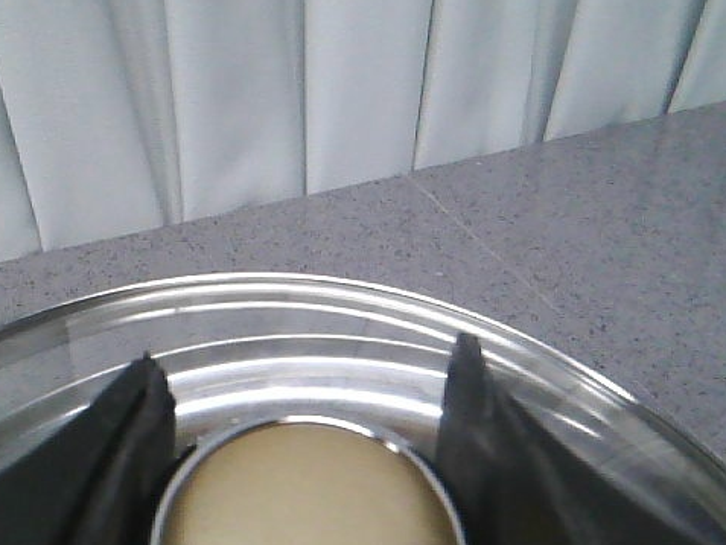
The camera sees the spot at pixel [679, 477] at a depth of 0.168m.
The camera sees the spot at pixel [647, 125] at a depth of 0.675m.
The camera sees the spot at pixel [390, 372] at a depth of 0.205m.
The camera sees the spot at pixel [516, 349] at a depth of 0.191m.
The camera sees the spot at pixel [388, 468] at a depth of 0.103m.
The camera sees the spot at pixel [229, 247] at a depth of 0.496m.
